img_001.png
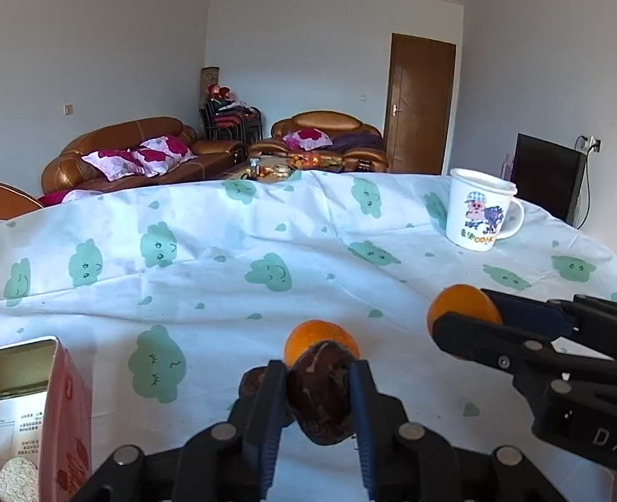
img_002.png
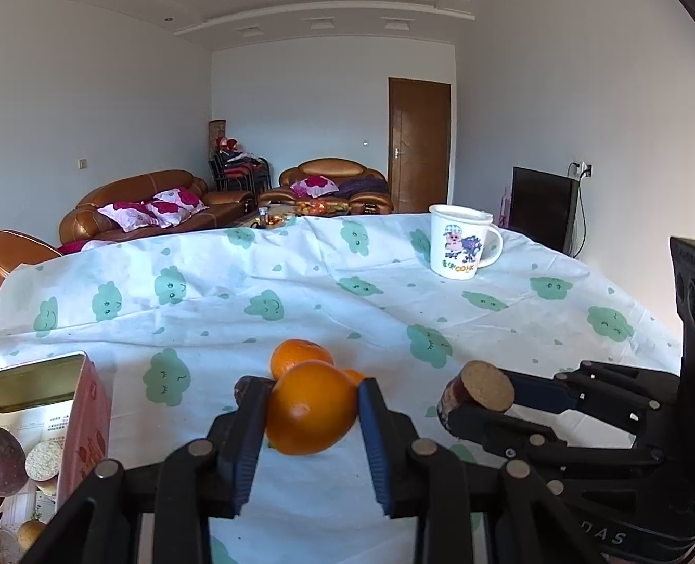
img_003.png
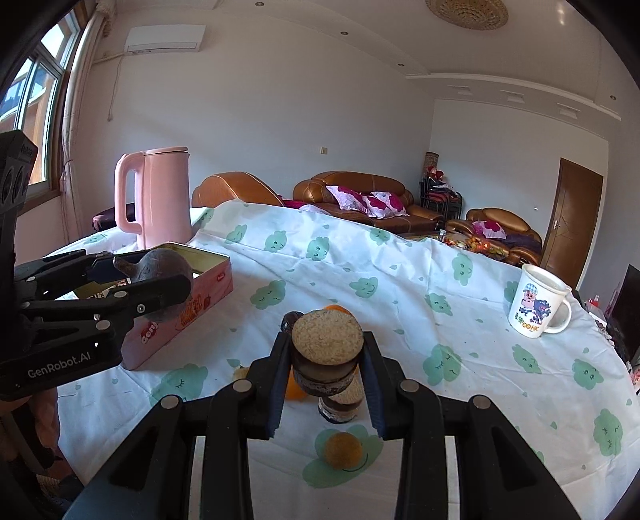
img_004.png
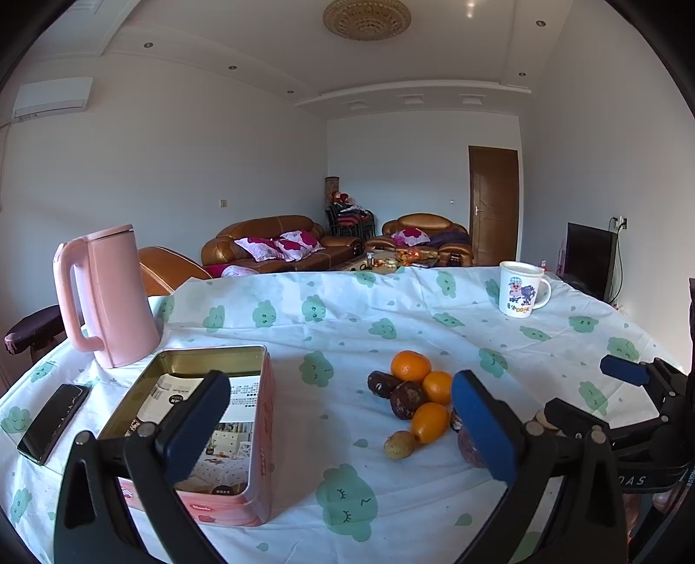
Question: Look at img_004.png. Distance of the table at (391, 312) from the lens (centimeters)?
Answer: About 47.4 centimetres.

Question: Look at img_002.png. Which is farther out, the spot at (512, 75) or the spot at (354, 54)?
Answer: The spot at (354, 54) is more distant.

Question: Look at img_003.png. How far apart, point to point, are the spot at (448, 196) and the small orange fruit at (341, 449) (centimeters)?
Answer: It's about 420.2 centimetres.

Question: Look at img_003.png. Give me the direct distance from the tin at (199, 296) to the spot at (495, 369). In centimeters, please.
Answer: It's about 36.7 centimetres.

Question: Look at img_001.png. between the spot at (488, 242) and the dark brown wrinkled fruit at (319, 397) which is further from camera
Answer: Probably the spot at (488, 242).

